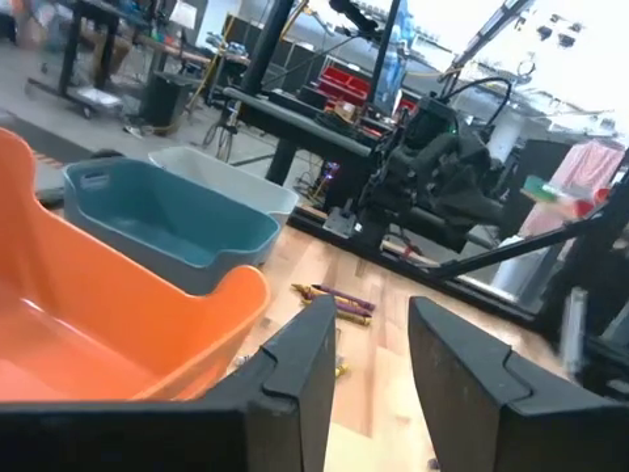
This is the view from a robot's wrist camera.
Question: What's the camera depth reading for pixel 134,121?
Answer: Roughly 14.1ft

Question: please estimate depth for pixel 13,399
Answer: Roughly 0.9ft

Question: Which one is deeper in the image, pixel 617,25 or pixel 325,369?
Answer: Pixel 617,25

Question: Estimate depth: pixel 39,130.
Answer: Roughly 10.6ft

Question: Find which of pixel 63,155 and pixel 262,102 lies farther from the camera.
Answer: Pixel 63,155

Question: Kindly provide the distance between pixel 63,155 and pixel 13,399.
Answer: Roughly 10.4ft

